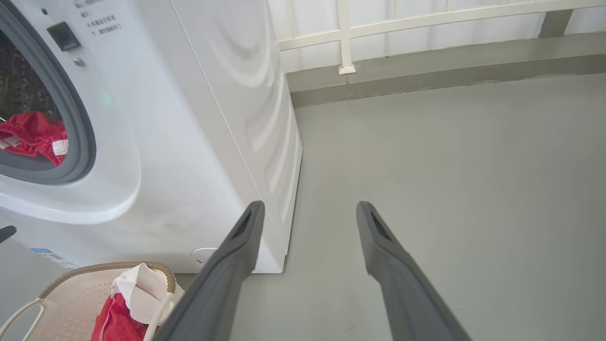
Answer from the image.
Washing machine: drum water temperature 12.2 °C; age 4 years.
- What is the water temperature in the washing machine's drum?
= The water temperature in the drum is 12.2 °C.
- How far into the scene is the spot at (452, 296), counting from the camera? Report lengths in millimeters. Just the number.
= 403
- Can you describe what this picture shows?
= Two dark gripper fingers reach over a grey floor beside a white front-loading washing machine, with a basket of laundry at the lower left and a pale railing at the back.
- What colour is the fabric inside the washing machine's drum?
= The fabric inside the drum is red.
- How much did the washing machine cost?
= Can't tell from the photo.
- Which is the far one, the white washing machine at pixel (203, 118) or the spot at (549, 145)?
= spot at (549, 145)
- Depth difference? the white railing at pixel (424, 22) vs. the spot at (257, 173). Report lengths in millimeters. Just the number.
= 534
